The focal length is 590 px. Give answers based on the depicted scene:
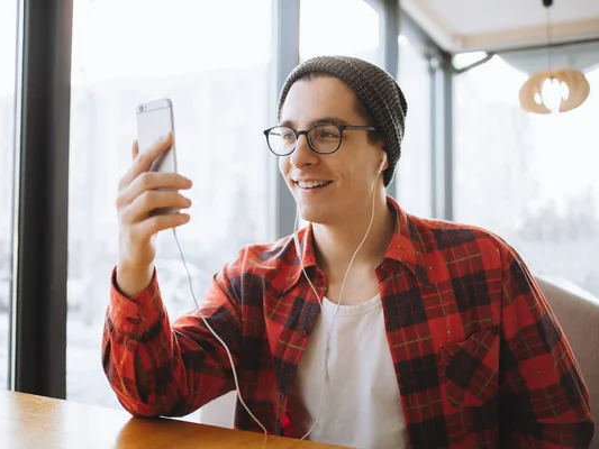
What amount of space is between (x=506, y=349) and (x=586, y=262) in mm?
3998

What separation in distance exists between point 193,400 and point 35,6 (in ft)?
3.40

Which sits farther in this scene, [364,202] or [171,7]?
[171,7]

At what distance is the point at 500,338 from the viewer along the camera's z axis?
115 centimetres

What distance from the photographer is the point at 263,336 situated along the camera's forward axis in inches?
48.8

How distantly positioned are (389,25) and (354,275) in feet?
9.38

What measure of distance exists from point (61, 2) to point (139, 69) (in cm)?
49

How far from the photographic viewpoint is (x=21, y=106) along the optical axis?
4.69 feet

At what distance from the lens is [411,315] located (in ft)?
3.75

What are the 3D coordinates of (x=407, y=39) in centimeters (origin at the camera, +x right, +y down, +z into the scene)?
(81, -139, 445)

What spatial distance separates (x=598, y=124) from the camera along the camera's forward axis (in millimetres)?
4600

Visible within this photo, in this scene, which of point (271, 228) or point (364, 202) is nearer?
point (364, 202)

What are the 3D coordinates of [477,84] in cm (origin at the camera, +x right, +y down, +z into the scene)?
(155, -122, 515)

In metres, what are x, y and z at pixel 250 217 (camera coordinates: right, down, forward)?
(-0.22, -0.03, 2.57)

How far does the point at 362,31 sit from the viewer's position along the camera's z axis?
3.44 m

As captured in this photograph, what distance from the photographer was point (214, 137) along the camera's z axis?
2417 mm

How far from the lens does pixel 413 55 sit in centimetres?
463

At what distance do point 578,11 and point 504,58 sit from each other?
0.75 m

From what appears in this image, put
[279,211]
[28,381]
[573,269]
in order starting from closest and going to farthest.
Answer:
[28,381] < [279,211] < [573,269]

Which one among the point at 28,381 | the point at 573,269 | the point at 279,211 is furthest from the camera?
the point at 573,269

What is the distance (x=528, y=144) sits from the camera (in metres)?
4.89

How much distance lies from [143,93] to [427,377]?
1.38m
